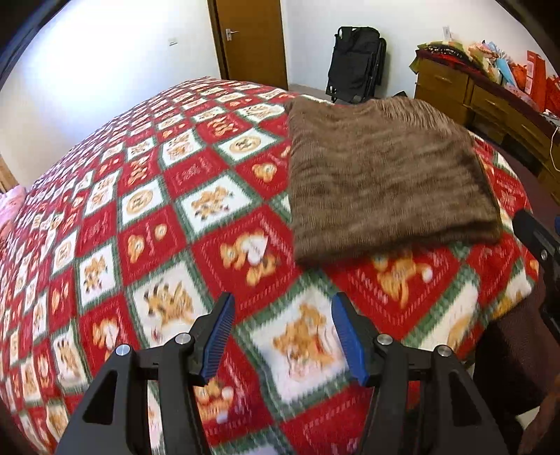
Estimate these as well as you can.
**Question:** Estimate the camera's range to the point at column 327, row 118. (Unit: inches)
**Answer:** Depth: 9.6 in.

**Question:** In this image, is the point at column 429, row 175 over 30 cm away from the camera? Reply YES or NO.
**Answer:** NO

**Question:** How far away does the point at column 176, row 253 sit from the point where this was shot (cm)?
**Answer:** I'd estimate 20.5 cm.

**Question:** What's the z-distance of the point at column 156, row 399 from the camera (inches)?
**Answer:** Roughly 4.6 in.

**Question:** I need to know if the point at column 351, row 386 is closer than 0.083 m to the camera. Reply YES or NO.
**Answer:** NO

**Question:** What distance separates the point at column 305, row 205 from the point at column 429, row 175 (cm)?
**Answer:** Estimated: 11.8 cm.

